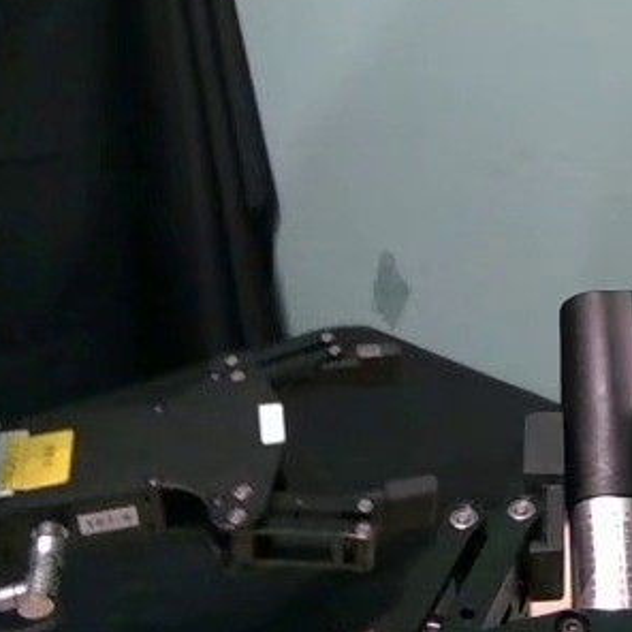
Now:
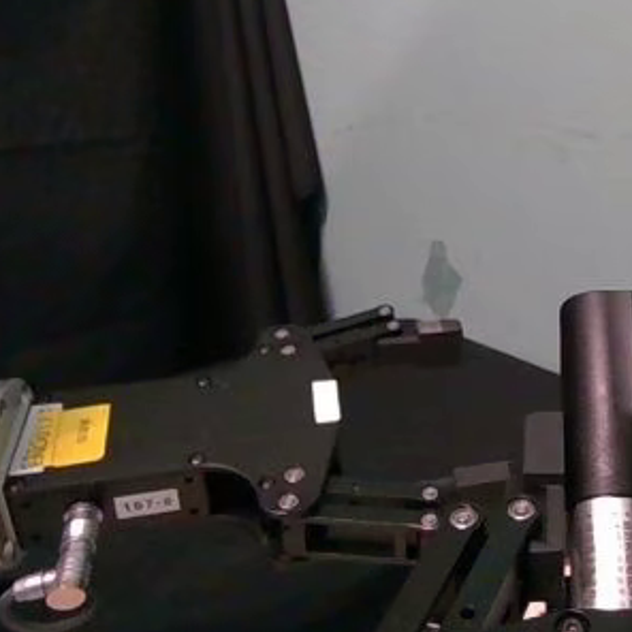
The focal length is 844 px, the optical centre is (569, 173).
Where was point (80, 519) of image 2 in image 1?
[47, 537]
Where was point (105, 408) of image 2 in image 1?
[69, 434]
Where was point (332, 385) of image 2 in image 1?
[277, 408]
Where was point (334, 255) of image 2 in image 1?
[287, 263]
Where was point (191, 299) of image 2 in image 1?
[145, 308]
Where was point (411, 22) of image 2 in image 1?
[360, 42]
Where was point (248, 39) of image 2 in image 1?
[201, 53]
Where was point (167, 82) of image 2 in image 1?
[120, 94]
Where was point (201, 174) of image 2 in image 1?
[155, 184]
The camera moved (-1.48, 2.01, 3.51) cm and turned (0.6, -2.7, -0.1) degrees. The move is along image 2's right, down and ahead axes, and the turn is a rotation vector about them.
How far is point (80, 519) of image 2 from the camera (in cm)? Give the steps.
Match in image 1: (47, 537)
Lens distortion: too large to triangulate
Depth by eye ≈ 24.5 cm
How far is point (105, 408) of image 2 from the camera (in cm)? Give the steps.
Match in image 1: (69, 434)
Lens distortion: too large to triangulate
Depth by eye ≈ 27.3 cm
